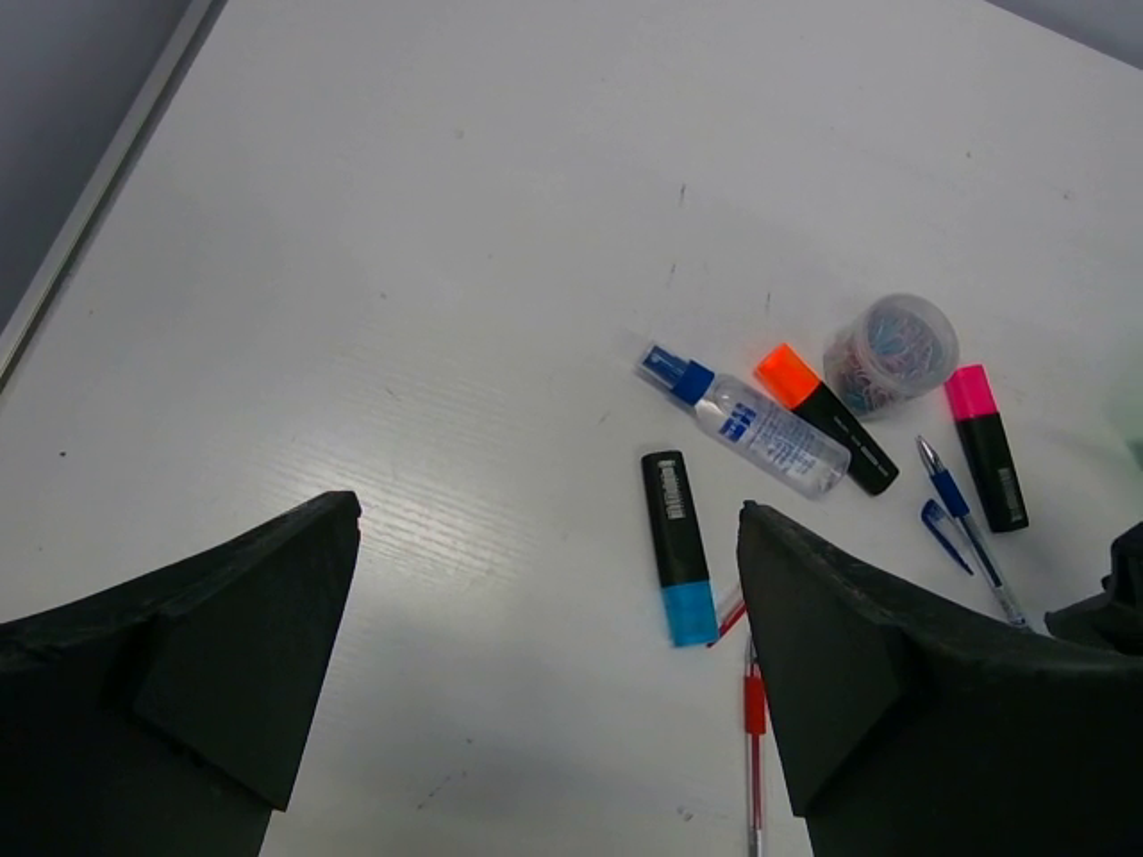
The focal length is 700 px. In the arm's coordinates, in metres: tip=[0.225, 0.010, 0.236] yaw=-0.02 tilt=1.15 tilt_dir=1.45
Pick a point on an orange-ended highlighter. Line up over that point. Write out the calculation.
Orange-ended highlighter: at (825, 420)
Where the gripper would land: (471, 577)
Gap right in the picture ≈ 0.200 m
Gap up in the picture ≈ 0.092 m
Picture right, in the arm's axes = (cos(yaw), sin(yaw)) = (cos(-0.02), sin(-0.02)) = (1.000, -0.020)
Picture up, in the arm's axes = (-sin(yaw), cos(yaw)) = (0.020, 1.000)
Move = gap right · picture right + gap up · picture up = 0.200 · (1.000, -0.020) + 0.092 · (0.020, 1.000) = (0.202, 0.088) m
New position = tip + move = (0.225, 0.010) + (0.202, 0.088) = (0.427, 0.098) m
Length of the move = √(0.202² + 0.088²) = 0.220 m
Lined up already (within 0.02 m)? 0.220 ≥ 0.02, so no
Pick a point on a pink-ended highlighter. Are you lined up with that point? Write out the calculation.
Pink-ended highlighter: at (986, 449)
Where the gripper would land: (471, 577)
Gap right in the picture ≈ 0.307 m
Gap up in the picture ≈ 0.081 m
Picture right, in the arm's axes = (cos(yaw), sin(yaw)) = (cos(-0.02), sin(-0.02)) = (1.000, -0.020)
Picture up, in the arm's axes = (-sin(yaw), cos(yaw)) = (0.020, 1.000)
Move = gap right · picture right + gap up · picture up = 0.307 · (1.000, -0.020) + 0.081 · (0.020, 1.000) = (0.309, 0.075) m
New position = tip + move = (0.225, 0.010) + (0.309, 0.075) = (0.534, 0.085) m
Length of the move = √(0.309² + 0.075²) = 0.318 m
Lined up (within 0.02 m)? 0.318 ≥ 0.02, so no
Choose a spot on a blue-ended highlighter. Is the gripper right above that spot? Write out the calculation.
Blue-ended highlighter: at (674, 545)
Where the gripper would land: (471, 577)
Gap right in the picture ≈ 0.106 m
Gap up in the picture ≈ 0.018 m
Picture right, in the arm's axes = (cos(yaw), sin(yaw)) = (cos(-0.02), sin(-0.02)) = (1.000, -0.020)
Picture up, in the arm's axes = (-sin(yaw), cos(yaw)) = (0.020, 1.000)
Move = gap right · picture right + gap up · picture up = 0.106 · (1.000, -0.020) + 0.018 · (0.020, 1.000) = (0.106, 0.016) m
New position = tip + move = (0.225, 0.010) + (0.106, 0.016) = (0.331, 0.026) m
Length of the move = √(0.106² + 0.016²) = 0.107 m
Lined up (within 0.02 m)? 0.107 ≥ 0.02, so no
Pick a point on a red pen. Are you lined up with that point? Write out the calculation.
Red pen: at (754, 752)
Where the gripper would land: (471, 577)
Gap right in the picture ≈ 0.153 m
Gap up in the picture ≈ -0.089 m
Picture right, in the arm's axes = (cos(yaw), sin(yaw)) = (cos(-0.02), sin(-0.02)) = (1.000, -0.020)
Picture up, in the arm's axes = (-sin(yaw), cos(yaw)) = (0.020, 1.000)
Move = gap right · picture right + gap up · picture up = 0.153 · (1.000, -0.020) + (-0.089) · (0.020, 1.000) = (0.151, -0.092) m
New position = tip + move = (0.225, 0.010) + (0.151, -0.092) = (0.376, -0.082) m
Length of the move = √(0.151² + (-0.092)²) = 0.177 m
Lined up (within 0.02 m)? 0.177 ≥ 0.02, so no
